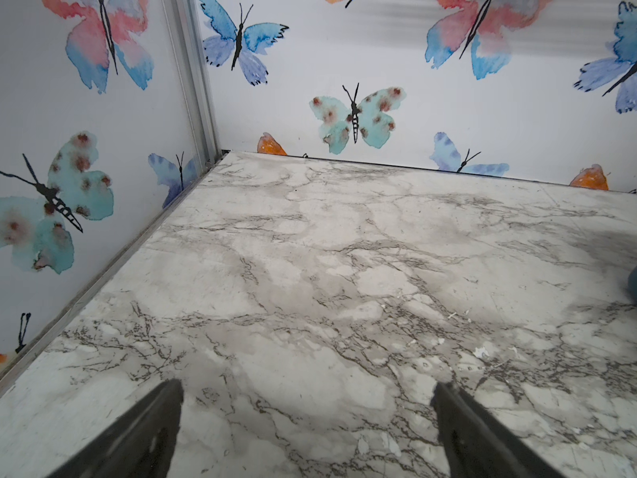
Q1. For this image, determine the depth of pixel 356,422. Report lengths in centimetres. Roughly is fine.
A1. Roughly 18 centimetres.

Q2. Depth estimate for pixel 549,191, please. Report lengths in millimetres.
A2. Roughly 423 millimetres.

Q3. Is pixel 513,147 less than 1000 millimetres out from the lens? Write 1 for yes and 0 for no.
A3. 1

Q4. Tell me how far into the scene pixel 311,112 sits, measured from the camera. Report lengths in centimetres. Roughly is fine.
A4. Roughly 46 centimetres.

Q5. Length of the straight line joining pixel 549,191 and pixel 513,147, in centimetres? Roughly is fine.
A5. Roughly 8 centimetres.

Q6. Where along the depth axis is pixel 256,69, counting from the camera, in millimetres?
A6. Roughly 428 millimetres.

